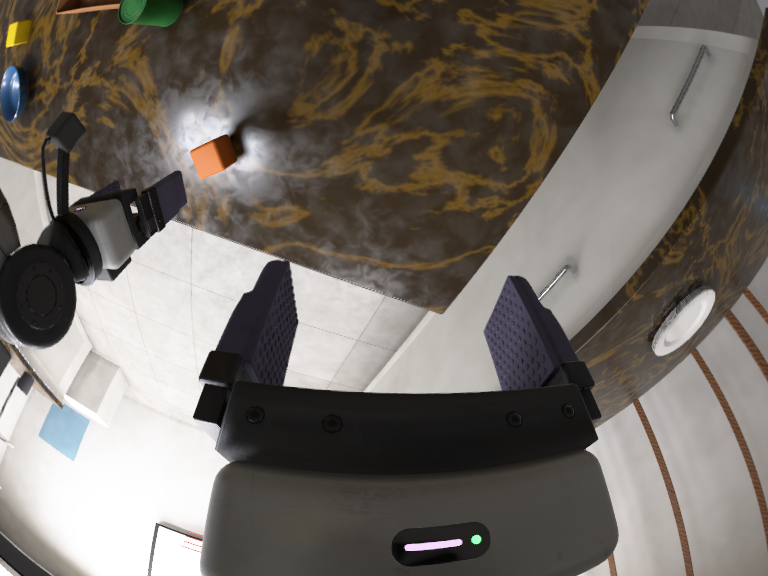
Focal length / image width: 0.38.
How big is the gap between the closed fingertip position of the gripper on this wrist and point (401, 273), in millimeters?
406

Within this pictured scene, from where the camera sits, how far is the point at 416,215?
460 mm

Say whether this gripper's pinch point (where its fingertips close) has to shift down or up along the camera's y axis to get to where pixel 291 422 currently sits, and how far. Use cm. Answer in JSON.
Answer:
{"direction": "down", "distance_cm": 2.4}

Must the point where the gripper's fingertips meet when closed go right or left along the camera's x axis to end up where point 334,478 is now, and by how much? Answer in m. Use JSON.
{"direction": "left", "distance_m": 0.017}

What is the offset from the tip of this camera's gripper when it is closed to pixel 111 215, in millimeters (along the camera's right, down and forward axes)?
(-221, -63, 20)

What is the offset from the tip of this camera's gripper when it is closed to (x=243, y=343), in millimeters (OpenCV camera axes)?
(-49, 11, -52)

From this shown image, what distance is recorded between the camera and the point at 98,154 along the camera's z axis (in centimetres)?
32.7

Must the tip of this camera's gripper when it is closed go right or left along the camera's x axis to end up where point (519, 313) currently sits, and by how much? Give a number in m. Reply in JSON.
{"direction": "right", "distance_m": 0.049}

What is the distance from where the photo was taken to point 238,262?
1.519 metres

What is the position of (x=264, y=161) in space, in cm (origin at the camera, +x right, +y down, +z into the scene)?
(-18.4, -19.5, 39.2)

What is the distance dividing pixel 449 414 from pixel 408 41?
1.387 ft

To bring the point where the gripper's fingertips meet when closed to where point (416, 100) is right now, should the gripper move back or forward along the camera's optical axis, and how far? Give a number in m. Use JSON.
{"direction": "forward", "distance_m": 0.212}

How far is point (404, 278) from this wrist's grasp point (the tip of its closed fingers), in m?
0.414

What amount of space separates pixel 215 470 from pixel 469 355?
3.888m

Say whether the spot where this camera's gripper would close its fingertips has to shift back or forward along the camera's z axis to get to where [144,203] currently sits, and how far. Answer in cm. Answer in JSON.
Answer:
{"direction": "forward", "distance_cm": 4.9}

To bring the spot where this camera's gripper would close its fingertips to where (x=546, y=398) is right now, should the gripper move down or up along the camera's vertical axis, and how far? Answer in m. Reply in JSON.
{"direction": "down", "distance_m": 0.024}

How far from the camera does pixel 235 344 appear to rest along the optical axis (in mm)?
78

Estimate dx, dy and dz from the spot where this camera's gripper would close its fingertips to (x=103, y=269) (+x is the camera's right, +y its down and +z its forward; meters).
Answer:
(-0.264, -0.023, 0.046)

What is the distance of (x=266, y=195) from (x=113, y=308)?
2573 millimetres

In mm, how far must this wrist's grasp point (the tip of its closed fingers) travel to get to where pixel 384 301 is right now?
1595
